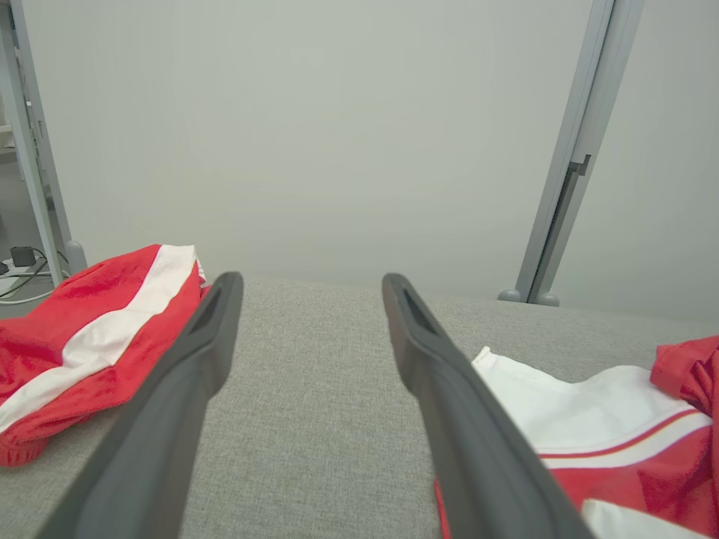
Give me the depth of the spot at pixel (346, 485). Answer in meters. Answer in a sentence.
The spot at pixel (346, 485) has a depth from the camera of 0.214 m.
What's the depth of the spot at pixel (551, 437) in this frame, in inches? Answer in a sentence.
The spot at pixel (551, 437) sits 9.3 in from the camera.
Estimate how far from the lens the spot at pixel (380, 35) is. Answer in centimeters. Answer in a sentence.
The range from the camera to the spot at pixel (380, 35) is 57.3 cm.
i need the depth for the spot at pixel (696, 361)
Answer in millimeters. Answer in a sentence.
In this image, the depth of the spot at pixel (696, 361) is roughly 245 mm.
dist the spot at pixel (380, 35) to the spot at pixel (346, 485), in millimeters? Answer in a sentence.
The spot at pixel (380, 35) and the spot at pixel (346, 485) are 613 mm apart.
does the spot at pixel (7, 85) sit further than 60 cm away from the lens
Yes.
